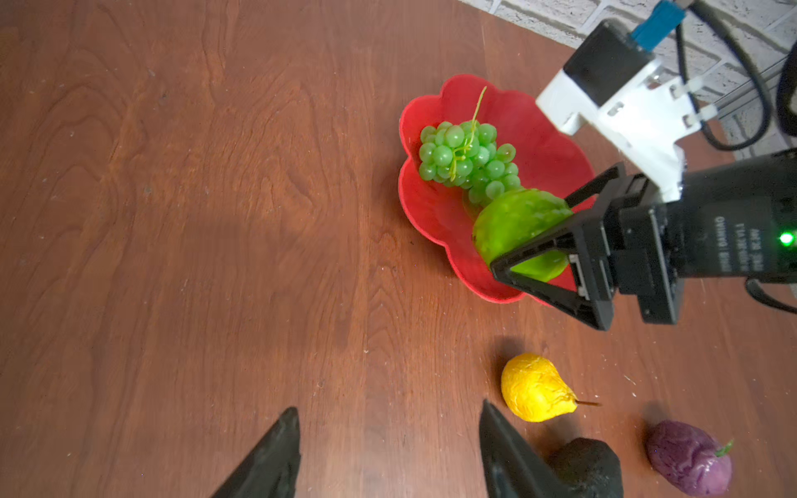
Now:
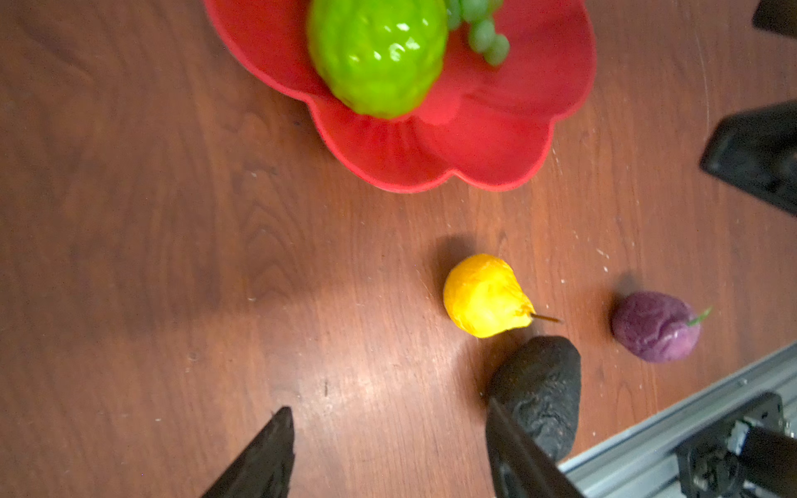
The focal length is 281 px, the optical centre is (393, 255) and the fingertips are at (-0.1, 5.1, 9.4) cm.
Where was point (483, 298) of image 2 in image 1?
[536, 383]
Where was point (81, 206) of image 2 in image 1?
[286, 268]
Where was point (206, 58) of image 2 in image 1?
[369, 202]
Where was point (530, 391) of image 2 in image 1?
[577, 479]
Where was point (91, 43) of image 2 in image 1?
[317, 187]
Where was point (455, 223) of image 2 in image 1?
[509, 327]
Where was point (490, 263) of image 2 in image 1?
[540, 358]
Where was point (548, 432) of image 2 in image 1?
out of view
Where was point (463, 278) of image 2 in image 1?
[519, 366]
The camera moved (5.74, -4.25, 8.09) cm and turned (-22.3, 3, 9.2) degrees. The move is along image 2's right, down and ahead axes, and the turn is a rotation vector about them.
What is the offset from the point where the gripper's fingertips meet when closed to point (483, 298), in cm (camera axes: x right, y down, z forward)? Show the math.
In image 1: (536, 383)
Lens distortion: small, but non-square pixels can throw off triangulation
Depth: about 18.0 cm
Right of the camera: about 5.8 cm
Down from the camera: about 2.5 cm
Offset = (right, down, depth) - fingertips = (5.8, 2.5, 18.0) - (-0.1, 5.1, 9.4) = (5.9, -2.6, 8.6) cm
If I closed now, would that point be between the fingertips? no
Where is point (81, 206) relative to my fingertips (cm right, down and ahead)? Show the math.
In image 1: (286, 268)
Lens distortion: small
Corrected for the turn = (286, 268) rotated by (22.3, -3, -9.2) degrees = (258, 174)
Parallax in x = 258 - 81 = 177 px
Pixels from centre = 258 - 393 = -135 px
Depth = (focal length * move right - pixels from centre * move ahead) / parallax = (281 * 5.74 - (-135) * 8.09) / 177 = (1612.94 - (-1092.15)) / 177 = 2705.09 / 177 = 15.3 cm
Right of the camera = (x - centre x) * depth / focal length = (81 - 393) * 15.3 / 281 = -17.0 cm
Down from the camera = (y - centre y) * depth / focal length = (206 - 255) * 15.3 / 281 = -2.7 cm
Offset = (right, down, depth) - fingertips = (-17.0, -2.7, 15.3) - (-0.1, 5.1, 9.4) = (-16.9, -7.8, 5.9) cm
If I closed now, would that point be between the fingertips? no
